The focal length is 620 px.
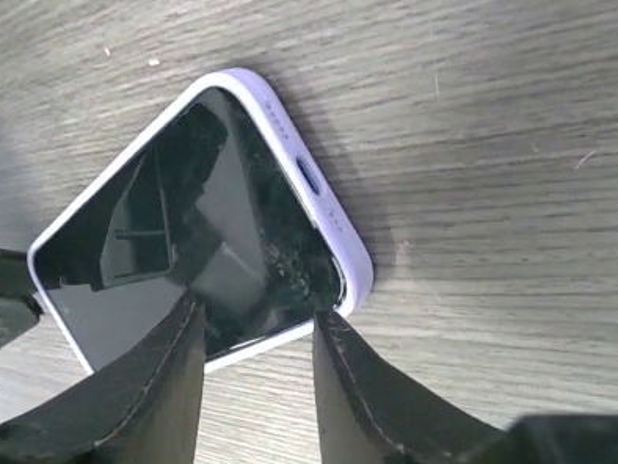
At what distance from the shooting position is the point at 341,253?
0.515ft

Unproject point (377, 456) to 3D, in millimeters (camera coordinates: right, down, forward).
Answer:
(8, 26, 70)

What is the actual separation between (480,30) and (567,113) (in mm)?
25

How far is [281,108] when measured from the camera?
0.526 feet

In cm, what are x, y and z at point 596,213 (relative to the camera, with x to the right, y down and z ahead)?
(6.0, -0.4, 13.2)

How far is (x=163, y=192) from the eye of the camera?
187 millimetres

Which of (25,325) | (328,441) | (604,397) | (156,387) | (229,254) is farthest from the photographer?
(25,325)

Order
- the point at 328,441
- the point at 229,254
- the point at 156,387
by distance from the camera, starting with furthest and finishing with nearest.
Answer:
1. the point at 229,254
2. the point at 328,441
3. the point at 156,387

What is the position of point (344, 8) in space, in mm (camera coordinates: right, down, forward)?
(8, -53, 148)

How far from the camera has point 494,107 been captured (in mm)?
136

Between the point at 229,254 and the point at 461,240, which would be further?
the point at 229,254

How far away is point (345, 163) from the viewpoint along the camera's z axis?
0.16 m

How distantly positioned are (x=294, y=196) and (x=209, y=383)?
0.10 m

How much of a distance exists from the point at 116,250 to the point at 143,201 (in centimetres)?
2.8

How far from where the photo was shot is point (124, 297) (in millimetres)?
218

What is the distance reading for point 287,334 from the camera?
17.8 centimetres

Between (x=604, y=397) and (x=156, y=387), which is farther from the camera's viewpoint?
(x=604, y=397)

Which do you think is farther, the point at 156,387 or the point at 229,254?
the point at 229,254

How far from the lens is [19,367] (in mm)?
318

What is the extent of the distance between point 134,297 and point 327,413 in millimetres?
111

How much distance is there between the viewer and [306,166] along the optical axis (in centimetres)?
15.9

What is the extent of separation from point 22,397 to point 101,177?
0.629 ft

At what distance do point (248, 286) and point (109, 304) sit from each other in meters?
0.07
